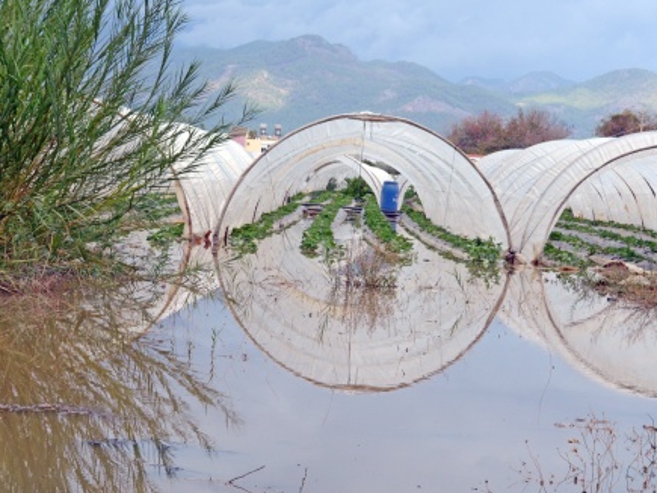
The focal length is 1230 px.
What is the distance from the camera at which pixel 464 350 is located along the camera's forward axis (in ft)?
33.1

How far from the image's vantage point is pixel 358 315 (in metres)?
11.8

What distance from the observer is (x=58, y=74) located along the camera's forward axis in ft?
31.8

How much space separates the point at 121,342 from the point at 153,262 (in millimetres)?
6284

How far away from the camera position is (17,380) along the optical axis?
7.47 m

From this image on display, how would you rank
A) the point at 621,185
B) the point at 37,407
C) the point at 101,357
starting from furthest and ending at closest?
the point at 621,185 > the point at 101,357 > the point at 37,407

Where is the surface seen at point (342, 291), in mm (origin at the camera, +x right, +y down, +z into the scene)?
(153, 500, 13791)

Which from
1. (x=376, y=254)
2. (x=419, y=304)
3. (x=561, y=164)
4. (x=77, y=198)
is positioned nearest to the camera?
(x=77, y=198)

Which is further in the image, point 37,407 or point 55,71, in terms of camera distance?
point 55,71

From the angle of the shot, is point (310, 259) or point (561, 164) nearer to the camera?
point (310, 259)

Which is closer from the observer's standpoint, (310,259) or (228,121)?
(228,121)

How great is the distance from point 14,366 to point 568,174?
41.7 feet

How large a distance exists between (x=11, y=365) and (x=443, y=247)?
14.6 meters

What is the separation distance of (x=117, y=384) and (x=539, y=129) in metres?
70.4

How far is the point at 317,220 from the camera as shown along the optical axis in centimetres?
2798

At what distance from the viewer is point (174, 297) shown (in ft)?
41.4

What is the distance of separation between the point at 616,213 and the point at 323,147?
10.8m

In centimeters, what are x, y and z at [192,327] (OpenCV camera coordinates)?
(-117, 69, 1054)

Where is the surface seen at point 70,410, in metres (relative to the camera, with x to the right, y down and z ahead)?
(-1.40, 0.89, 6.64)

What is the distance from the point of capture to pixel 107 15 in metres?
10.6

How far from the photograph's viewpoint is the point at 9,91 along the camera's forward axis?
9.09 metres

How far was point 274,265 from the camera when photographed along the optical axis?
17.1 m

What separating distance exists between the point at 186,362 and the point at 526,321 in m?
4.39
